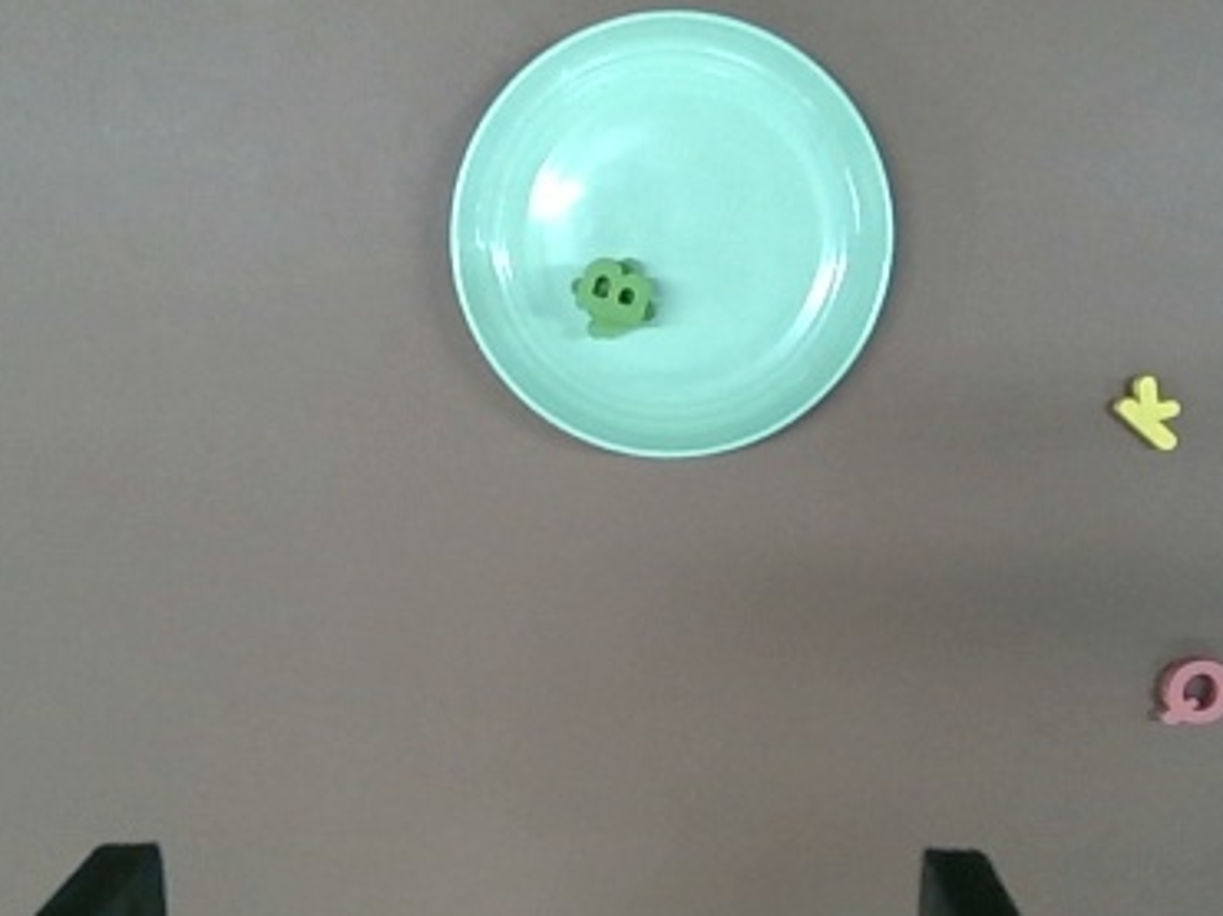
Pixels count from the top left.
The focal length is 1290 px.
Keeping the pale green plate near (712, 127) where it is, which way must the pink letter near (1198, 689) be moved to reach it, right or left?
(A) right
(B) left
(B)
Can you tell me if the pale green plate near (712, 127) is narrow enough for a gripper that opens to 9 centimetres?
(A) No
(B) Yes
(A)
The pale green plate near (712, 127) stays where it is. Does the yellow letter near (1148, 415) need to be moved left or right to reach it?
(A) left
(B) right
(A)
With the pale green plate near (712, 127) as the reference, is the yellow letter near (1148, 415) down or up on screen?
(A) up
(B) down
(B)
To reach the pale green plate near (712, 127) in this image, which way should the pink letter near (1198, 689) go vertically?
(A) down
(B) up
(B)
